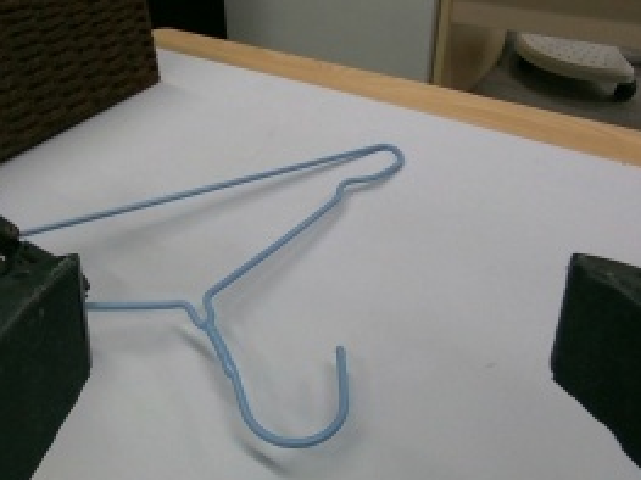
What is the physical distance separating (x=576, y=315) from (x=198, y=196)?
0.32 metres

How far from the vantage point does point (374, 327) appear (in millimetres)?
282

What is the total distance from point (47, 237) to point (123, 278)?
0.08 metres

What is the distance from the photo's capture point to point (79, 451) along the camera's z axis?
22.7cm

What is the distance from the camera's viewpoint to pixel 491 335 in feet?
0.91

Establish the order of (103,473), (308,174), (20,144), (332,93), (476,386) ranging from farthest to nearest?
(332,93)
(20,144)
(308,174)
(476,386)
(103,473)

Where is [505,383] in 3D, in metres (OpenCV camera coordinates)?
(0.086, 0.067, 0.255)

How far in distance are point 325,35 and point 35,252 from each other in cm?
151.1

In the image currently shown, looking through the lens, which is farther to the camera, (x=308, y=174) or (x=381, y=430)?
(x=308, y=174)

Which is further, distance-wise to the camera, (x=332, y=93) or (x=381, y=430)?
(x=332, y=93)

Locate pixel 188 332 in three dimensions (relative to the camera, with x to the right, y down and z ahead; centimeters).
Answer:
(-7.1, 5.0, 28.0)

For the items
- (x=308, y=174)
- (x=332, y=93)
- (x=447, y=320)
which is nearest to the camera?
(x=447, y=320)

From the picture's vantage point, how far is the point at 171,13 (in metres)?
1.59

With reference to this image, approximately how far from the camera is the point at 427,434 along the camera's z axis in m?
0.23

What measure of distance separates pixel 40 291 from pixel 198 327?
215 mm

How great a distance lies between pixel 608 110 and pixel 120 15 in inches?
60.52

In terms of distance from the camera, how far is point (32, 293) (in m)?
0.07

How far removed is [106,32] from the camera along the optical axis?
1.501 ft

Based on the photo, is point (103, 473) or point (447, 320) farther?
point (447, 320)

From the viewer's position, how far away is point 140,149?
42.8cm

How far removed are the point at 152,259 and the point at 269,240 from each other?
0.245 ft

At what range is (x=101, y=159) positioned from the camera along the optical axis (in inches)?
16.48

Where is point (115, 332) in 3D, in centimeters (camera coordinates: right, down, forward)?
(-11.2, 5.1, 28.0)
